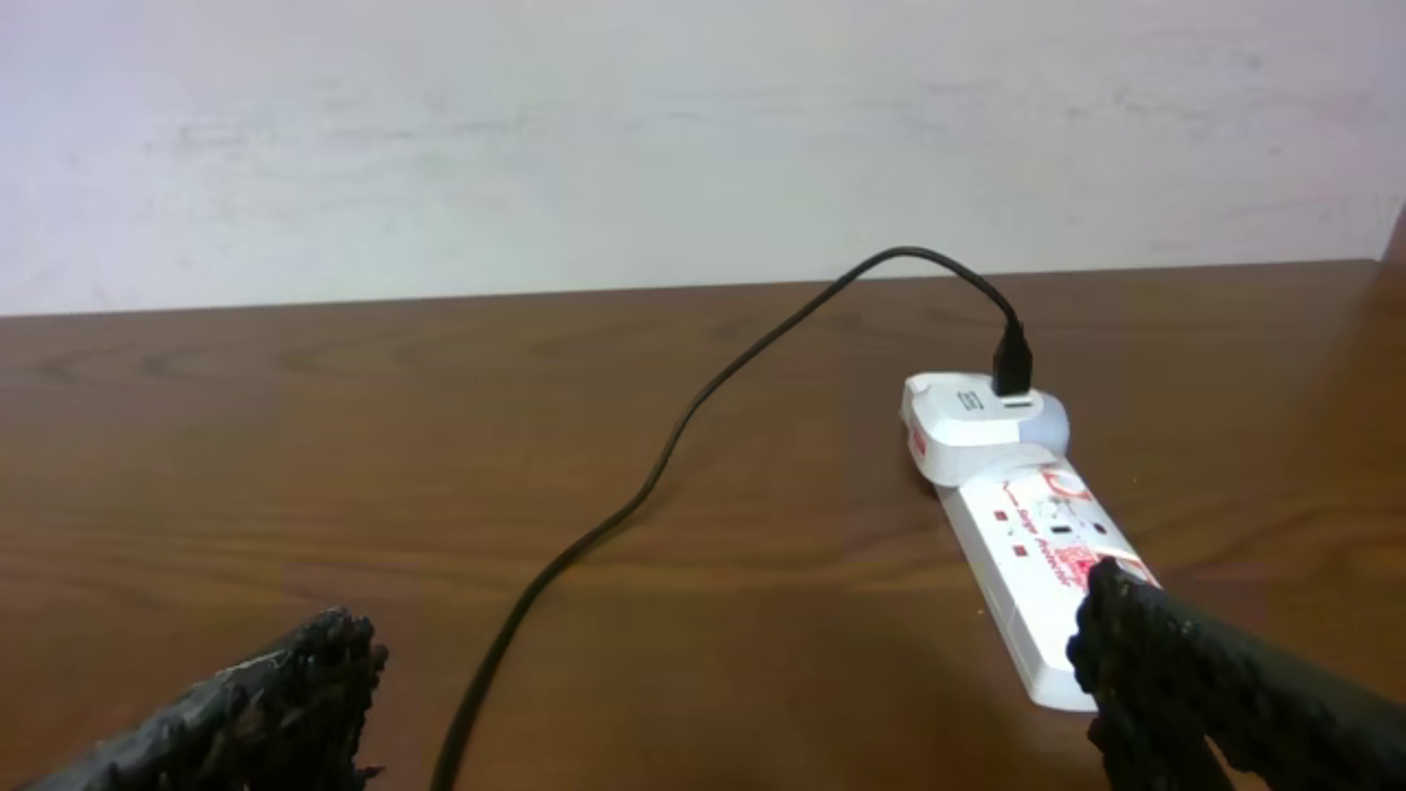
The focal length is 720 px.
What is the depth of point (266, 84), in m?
0.544
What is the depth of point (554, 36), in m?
0.524
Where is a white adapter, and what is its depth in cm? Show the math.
Location: (989, 440)
Edge pixels: (968, 560), (1092, 499)
Span in pixels = sqrt((1092 - 968)^2 + (560 - 499)^2) = 138 px
Real span ≈ 6.5 cm
Distance from the camera = focal length * real span / span in pixels = 720 * 6.5 / 138 = 33.9 cm
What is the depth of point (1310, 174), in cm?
56.8
